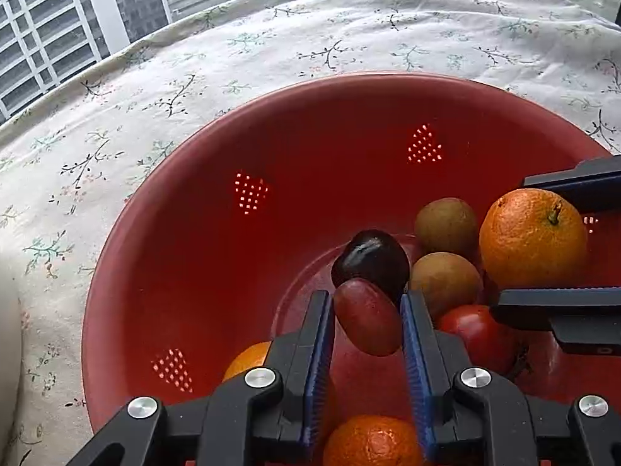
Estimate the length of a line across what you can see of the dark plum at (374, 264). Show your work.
Physical size ≈ 3.1 cm
Opposite edges: (340, 253), (409, 275)
Apparent size = sqrt((409 - 340)^2 + (275 - 253)^2) = 72 px
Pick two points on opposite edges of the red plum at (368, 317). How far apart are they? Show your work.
Physical size ≈ 1.9 cm
Opposite edges: (348, 338), (388, 299)
Apparent size = sqrt((388 - 348)^2 + (338 - 299)^2) = 56 px
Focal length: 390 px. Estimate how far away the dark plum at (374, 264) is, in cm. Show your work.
Depth = focal length * physical size / apparent size = 390 * 3.1 / 72 = 16.8 cm
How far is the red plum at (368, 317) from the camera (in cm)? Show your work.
Depth = focal length * physical size / apparent size = 390 * 1.9 / 56 = 13.2 cm
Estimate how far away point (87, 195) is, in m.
0.230
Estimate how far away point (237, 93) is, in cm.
29.4
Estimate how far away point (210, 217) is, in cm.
16.3
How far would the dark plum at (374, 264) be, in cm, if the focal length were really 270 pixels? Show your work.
Depth = focal length * physical size / apparent size = 270 * 3.1 / 72 = 11.6 cm
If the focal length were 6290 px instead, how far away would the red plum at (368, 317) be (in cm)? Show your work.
Depth = focal length * physical size / apparent size = 6290 * 1.9 / 56 = 213.4 cm
